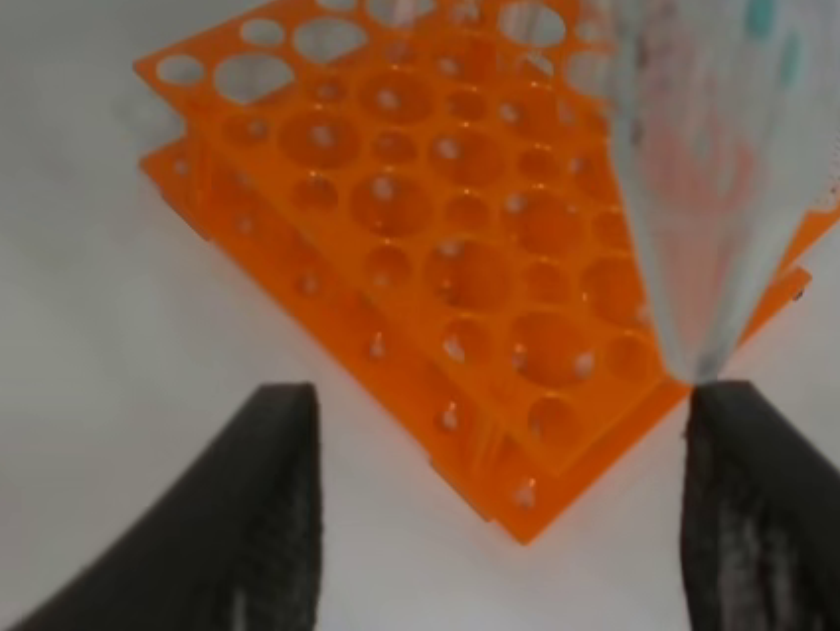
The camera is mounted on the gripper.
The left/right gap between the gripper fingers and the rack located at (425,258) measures 0.9 cm to the left.
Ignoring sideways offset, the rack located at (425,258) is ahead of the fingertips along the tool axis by 24.9 cm.
